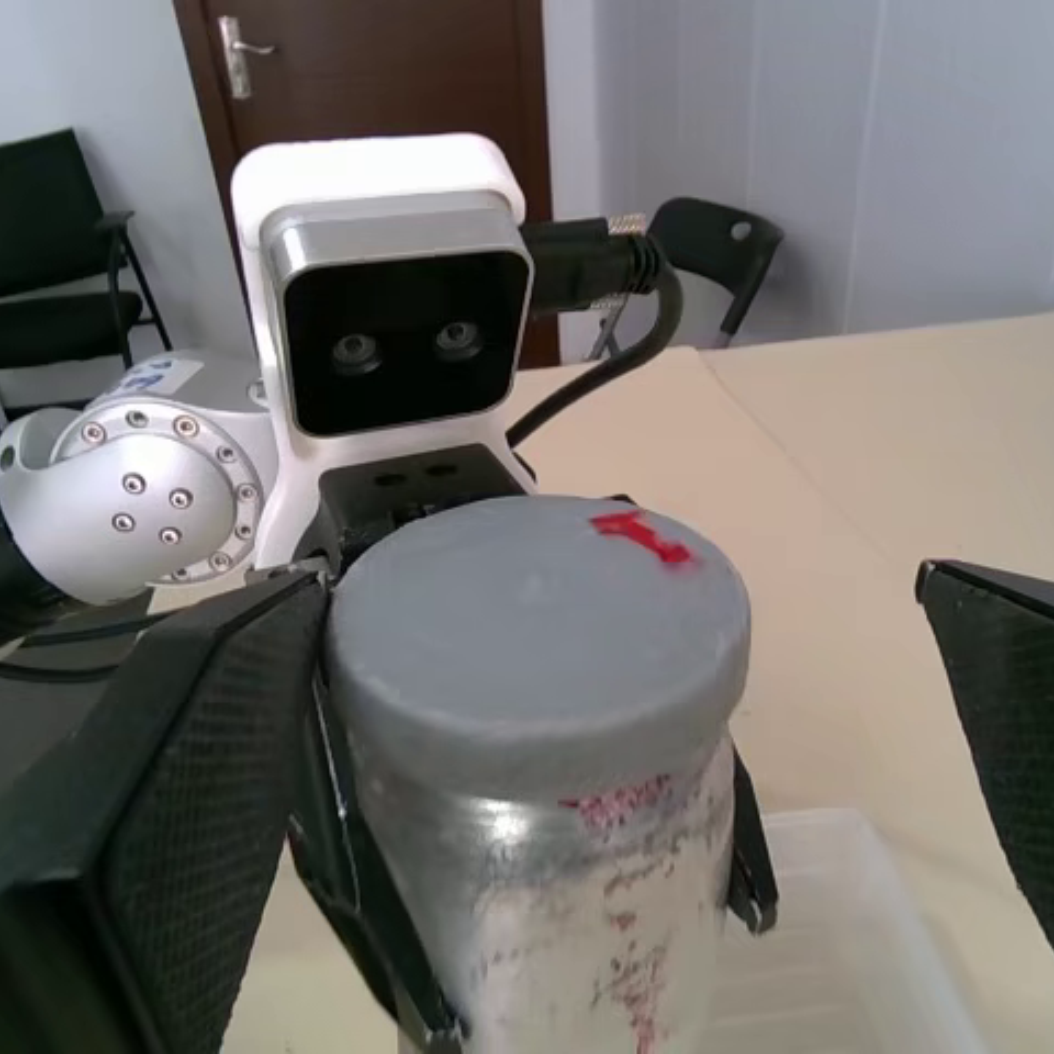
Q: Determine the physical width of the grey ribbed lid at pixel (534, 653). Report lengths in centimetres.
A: 4.5 centimetres
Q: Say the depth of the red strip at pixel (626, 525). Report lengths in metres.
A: 0.113 metres
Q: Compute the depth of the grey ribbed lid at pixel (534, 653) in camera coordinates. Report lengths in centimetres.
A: 9.1 centimetres
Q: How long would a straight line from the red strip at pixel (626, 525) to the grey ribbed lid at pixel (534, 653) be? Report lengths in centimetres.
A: 2.7 centimetres
